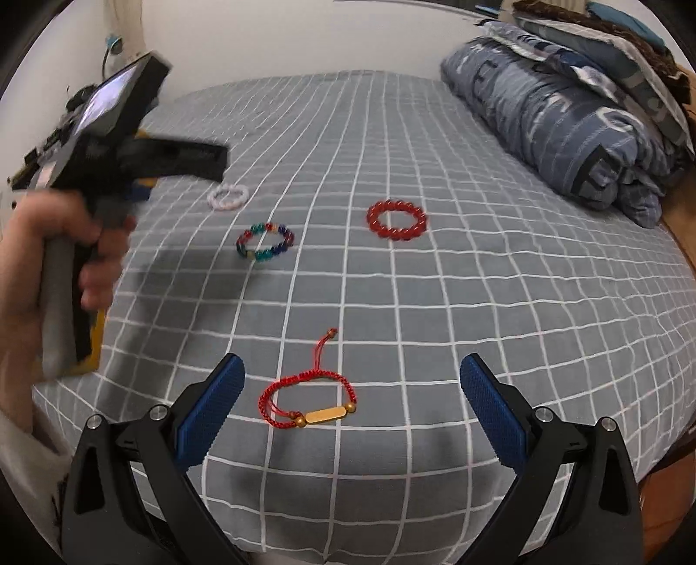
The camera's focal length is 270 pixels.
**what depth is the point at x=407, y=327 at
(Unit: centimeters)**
It's about 22.8 cm away.

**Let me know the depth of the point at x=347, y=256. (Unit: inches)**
Roughly 11.0 in.

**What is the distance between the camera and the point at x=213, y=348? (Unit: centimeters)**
It's about 20.7 cm away.

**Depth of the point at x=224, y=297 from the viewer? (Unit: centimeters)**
Roughly 24.2 cm from the viewpoint.

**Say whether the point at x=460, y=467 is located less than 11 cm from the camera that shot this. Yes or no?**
no

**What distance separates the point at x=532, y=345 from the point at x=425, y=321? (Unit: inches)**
Around 4.4 in, point to point.

